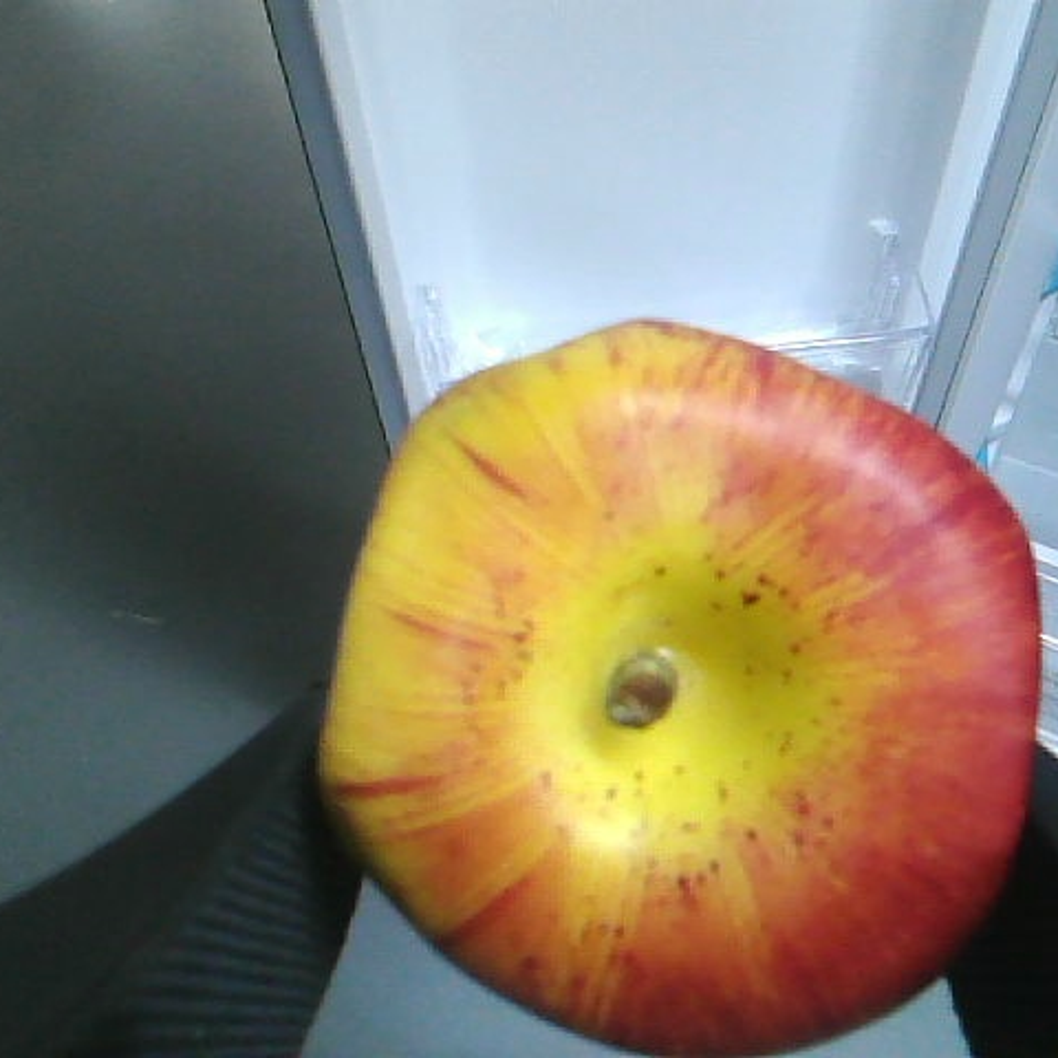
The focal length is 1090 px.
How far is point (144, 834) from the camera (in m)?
0.085
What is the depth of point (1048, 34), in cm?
54.4
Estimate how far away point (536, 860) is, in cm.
9.2
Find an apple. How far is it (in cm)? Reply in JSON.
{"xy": [677, 732], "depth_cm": 9.9}
